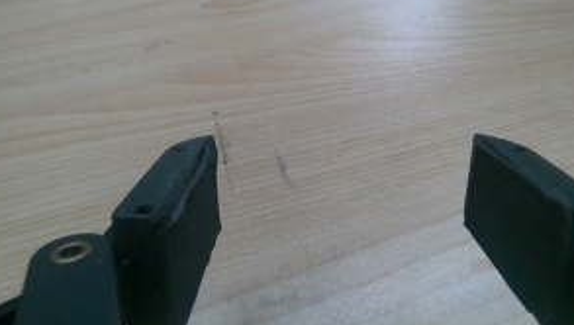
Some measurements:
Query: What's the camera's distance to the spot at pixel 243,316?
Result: 137mm.
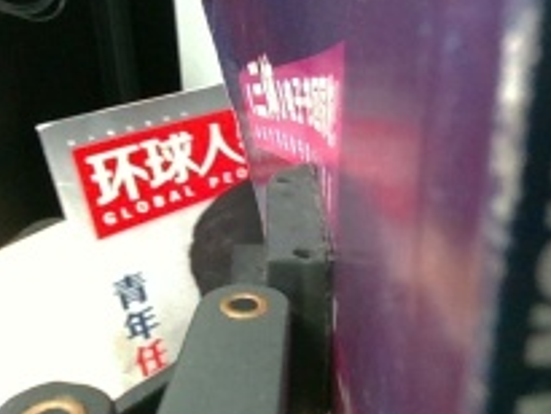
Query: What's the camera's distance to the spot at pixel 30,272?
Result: 709mm.
